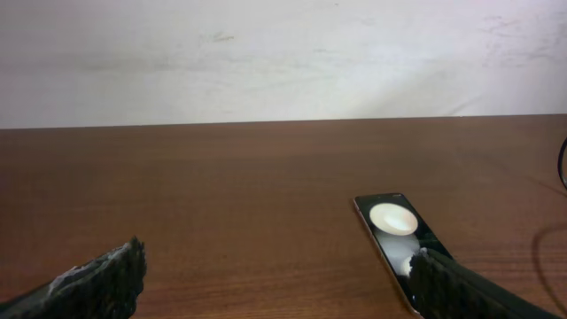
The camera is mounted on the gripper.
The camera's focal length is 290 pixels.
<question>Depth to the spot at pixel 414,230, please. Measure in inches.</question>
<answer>13.0 in</answer>
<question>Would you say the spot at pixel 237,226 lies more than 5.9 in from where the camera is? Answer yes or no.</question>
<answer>yes</answer>
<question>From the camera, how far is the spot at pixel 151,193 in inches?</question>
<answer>15.6 in</answer>
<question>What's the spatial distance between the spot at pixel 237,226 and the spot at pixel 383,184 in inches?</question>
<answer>8.6 in</answer>
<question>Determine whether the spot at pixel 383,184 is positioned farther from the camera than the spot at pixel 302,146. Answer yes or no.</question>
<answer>no</answer>
